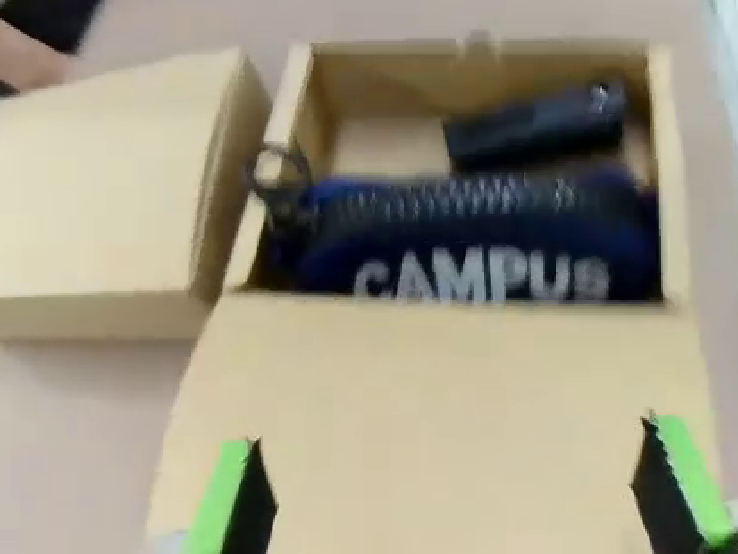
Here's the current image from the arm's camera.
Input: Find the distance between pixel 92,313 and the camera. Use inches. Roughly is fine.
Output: 15 inches
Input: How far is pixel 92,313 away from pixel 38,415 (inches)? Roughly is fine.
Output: 5 inches
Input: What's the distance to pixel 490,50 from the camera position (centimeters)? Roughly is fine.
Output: 39 centimeters
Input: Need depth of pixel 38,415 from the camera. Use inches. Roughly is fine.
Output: 17 inches
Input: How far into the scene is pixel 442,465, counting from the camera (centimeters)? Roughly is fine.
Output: 26 centimeters
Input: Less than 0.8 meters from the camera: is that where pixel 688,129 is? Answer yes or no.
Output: Yes
